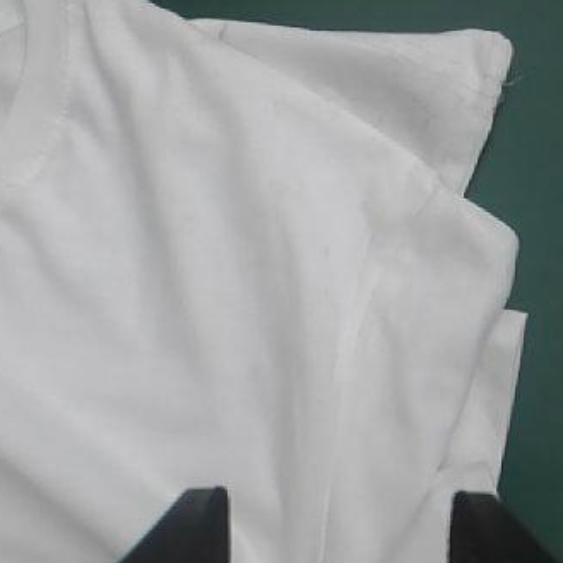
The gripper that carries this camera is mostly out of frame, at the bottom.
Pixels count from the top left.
Q: In this wrist-cam shot, is the T-shirt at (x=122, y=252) on the left or the right side of the fingers? Use a full sentence.
A: Aligning the TCP with the T-shirt requires a shift to the left.
Q: Guess how far the T-shirt is from the lens. Use a full sentence.
A: From the lens, the T-shirt is about 346 mm away.
